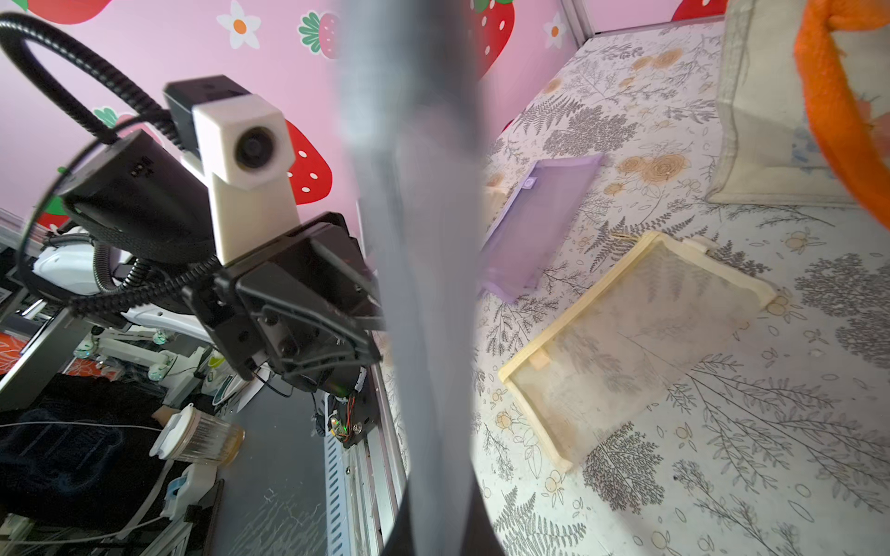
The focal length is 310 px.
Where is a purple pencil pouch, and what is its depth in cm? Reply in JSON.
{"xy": [526, 234], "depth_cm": 45.2}
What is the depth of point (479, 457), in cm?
33.7
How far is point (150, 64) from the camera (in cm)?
49.6
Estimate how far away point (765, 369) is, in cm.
23.3
